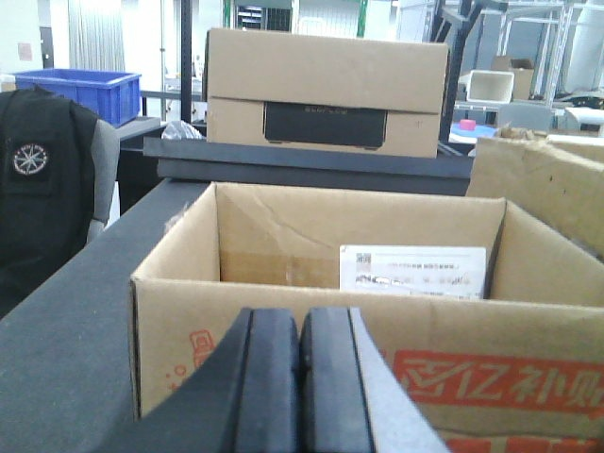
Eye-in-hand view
Estimate how far the spot at pixel x=486, y=195 lies from the spot at pixel x=499, y=241 in the physical scene. Use cm. Answer in JSON.
=> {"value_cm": 5.5}
Give a pixel on an open tan box, and its distance along the optical axis in cm. Answer in JSON.
=> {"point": [360, 282], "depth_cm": 31.7}
What's the 3D distance the spot at pixel x=361, y=238 to the spot at pixel x=137, y=385? Use cm. Answer in JSON.
=> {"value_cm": 16.7}
Give a pixel on a black chair, and its distance along the optical axis in cm. Answer in JSON.
=> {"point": [42, 198], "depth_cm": 100.1}
Can you see a blue bin? Answer in JSON.
=> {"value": true}
